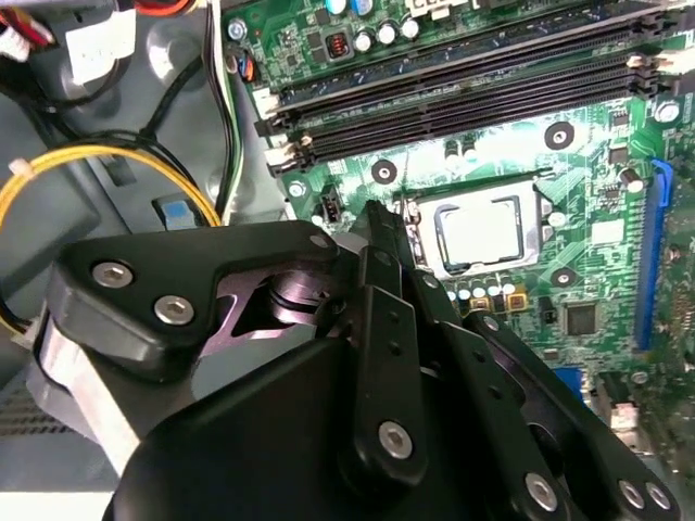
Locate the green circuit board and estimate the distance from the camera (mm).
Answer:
(608, 272), 206 mm

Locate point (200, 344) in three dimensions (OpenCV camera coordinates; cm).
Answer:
(-2.4, 1.4, 7.1)

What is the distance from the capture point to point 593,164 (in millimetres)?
177

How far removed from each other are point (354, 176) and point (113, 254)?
0.437ft

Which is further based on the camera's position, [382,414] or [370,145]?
[370,145]

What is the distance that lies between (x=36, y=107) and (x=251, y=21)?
11.8 cm

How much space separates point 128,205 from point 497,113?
19.4 centimetres

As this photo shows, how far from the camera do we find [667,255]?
0.562ft

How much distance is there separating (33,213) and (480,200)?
201mm

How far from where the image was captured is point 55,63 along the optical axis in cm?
19.6

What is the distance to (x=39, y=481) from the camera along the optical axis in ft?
0.38

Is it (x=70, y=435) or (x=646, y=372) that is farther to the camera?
(x=646, y=372)

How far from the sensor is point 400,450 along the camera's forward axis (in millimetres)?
64

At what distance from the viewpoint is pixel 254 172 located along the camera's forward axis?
0.21 m

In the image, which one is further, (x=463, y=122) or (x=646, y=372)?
(x=646, y=372)

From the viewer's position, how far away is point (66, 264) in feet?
0.23

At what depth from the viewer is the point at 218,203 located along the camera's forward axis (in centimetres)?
19.9

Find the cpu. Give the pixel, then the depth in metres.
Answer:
(478, 232), 0.198 metres

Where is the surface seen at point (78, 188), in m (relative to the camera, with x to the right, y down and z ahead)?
(-0.138, -0.036, 0.220)
